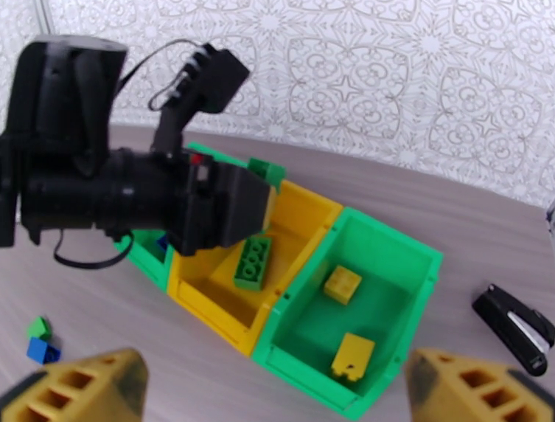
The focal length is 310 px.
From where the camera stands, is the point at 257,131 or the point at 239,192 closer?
the point at 239,192

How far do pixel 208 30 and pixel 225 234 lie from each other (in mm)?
410

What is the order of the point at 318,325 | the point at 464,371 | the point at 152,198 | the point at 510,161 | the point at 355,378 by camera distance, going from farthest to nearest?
the point at 510,161, the point at 318,325, the point at 355,378, the point at 152,198, the point at 464,371

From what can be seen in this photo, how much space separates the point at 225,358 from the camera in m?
0.301

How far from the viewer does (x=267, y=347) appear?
260mm

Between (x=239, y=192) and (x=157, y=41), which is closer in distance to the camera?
(x=239, y=192)

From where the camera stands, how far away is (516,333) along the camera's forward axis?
25.4 centimetres

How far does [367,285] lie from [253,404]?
18.8 centimetres

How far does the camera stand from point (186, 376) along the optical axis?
286mm

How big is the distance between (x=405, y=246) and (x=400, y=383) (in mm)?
148

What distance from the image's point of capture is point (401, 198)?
0.441 metres

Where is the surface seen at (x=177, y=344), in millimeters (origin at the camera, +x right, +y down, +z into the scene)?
(-113, 151, 312)

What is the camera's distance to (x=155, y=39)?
486 mm

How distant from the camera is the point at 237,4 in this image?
0.399 metres

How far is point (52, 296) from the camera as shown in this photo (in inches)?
13.78

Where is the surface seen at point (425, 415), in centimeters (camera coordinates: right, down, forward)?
(4.6, 6.3, 7.0)

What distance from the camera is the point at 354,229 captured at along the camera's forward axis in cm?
32.8

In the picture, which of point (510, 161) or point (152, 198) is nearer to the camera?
point (152, 198)

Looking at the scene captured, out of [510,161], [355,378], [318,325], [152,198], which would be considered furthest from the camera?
[510,161]

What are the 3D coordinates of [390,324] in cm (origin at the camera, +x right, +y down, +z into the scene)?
(12.6, 12.6, 31.1)

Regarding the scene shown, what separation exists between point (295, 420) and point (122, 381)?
0.246m

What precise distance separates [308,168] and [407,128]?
0.181m

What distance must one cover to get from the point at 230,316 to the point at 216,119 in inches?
16.72
